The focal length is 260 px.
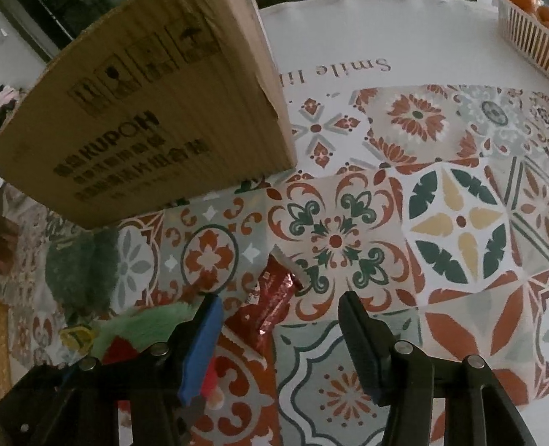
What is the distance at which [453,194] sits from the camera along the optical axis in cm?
15.4

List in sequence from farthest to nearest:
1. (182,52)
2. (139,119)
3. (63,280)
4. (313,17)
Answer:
(313,17) → (63,280) → (139,119) → (182,52)

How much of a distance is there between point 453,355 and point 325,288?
0.319 feet

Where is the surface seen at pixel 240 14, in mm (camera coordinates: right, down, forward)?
(-16, -100, 93)

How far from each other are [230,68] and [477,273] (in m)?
0.19

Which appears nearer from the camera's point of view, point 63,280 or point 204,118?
point 204,118

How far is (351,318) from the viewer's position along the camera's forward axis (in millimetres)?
95

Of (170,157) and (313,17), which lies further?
(313,17)

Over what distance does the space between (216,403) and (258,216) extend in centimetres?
13.8

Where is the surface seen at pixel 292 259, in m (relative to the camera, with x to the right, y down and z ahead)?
(0.012, 0.024, 0.169)

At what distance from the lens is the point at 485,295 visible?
4.84 inches

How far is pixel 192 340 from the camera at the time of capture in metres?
0.08

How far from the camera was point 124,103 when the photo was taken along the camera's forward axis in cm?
11.0

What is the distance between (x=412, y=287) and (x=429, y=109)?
0.513 feet

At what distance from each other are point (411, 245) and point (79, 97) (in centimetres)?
21.4

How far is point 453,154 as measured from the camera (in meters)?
0.16

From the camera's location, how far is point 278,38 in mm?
285

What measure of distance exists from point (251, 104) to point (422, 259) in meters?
0.14

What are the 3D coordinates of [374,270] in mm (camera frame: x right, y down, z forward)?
(62, 30, 152)

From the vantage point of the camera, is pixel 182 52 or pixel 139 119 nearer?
pixel 182 52

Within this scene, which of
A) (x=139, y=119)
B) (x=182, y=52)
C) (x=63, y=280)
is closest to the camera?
(x=182, y=52)

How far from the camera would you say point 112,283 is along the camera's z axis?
201 millimetres

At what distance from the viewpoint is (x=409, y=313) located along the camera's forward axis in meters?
0.14
